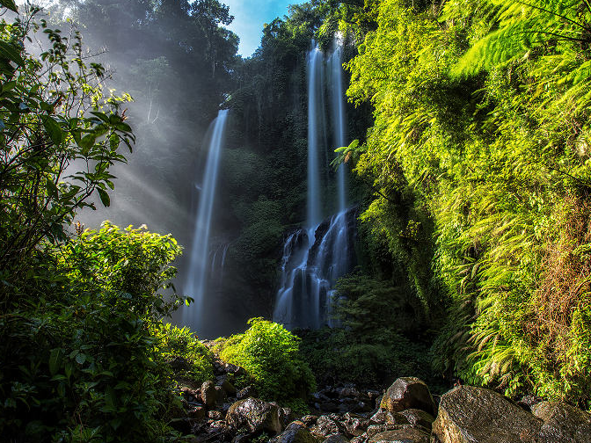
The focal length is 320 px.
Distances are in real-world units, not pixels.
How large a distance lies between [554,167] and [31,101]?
4.53m

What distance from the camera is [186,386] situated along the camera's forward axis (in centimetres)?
511

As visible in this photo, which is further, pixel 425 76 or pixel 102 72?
pixel 425 76

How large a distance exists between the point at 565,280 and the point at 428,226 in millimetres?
4421

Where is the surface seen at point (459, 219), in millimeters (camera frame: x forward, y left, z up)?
(5358, -2516, 47)

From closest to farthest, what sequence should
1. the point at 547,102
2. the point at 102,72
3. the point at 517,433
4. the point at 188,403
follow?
the point at 102,72 < the point at 517,433 < the point at 547,102 < the point at 188,403

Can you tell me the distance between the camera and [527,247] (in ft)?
13.0

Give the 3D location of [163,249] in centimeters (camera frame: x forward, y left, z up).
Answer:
(279, 121, -25)

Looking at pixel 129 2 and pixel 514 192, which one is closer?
pixel 514 192

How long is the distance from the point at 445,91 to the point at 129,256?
5.19m

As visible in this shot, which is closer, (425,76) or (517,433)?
(517,433)

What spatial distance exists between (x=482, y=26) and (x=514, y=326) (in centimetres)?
377

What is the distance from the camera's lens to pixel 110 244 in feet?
8.55

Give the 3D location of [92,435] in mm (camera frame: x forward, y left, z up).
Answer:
(1485, 988, -1038)

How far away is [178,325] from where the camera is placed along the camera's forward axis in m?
19.7

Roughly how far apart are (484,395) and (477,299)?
1.51m

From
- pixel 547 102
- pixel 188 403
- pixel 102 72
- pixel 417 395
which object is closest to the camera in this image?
pixel 102 72

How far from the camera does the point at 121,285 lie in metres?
2.54

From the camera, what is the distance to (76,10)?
2337cm

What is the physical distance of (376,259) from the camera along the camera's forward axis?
39.4 feet

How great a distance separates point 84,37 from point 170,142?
10.4m

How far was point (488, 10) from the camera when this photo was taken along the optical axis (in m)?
4.63

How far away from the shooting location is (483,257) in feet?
16.6
